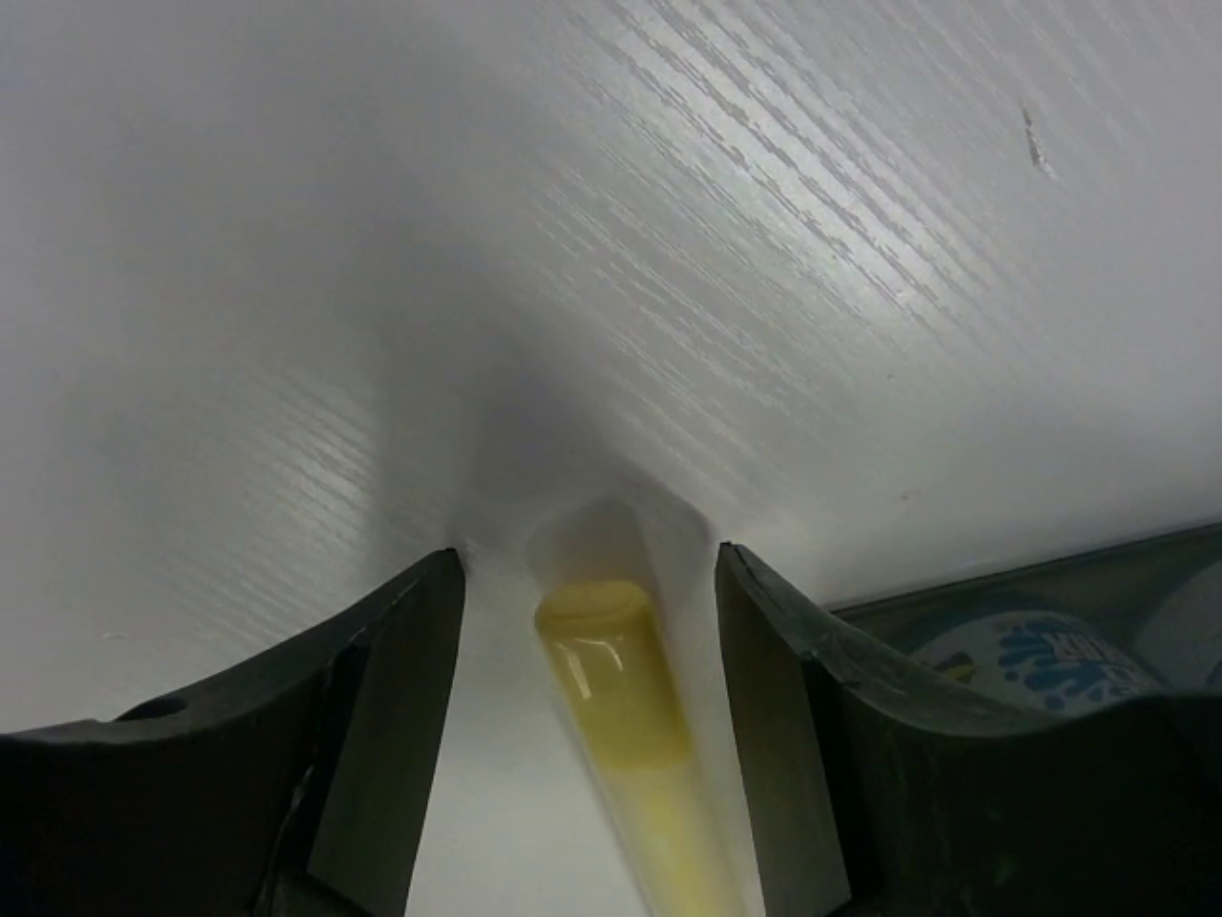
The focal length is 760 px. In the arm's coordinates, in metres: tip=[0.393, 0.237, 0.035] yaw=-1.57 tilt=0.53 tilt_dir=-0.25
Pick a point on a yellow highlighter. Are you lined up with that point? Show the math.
Yellow highlighter: pixel (596, 629)
Going straight down, the gripper lands at: (586, 554)
Offset right in the picture ≈ 0.001 m
Offset up in the picture ≈ -0.013 m
Picture right, in the arm's axes = (cos(yaw), sin(yaw)) = (cos(-1.57), sin(-1.57)) = (0.001, -1.000)
Picture up, in the arm's axes = (-sin(yaw), cos(yaw)) = (1.000, 0.001)
Move = offset right · picture right + offset up · picture up = 0.001 · (0.001, -1.000) + (-0.013) · (1.000, 0.001) = (-0.013, -0.001) m
Goal = tip + move = (0.393, 0.237) + (-0.013, -0.001) = (0.380, 0.236) m
Length of the move = √((-0.013)² + (-0.001)²) = 0.013 m
Lined up (within 0.02 m)? 0.013 < 0.02, so yes
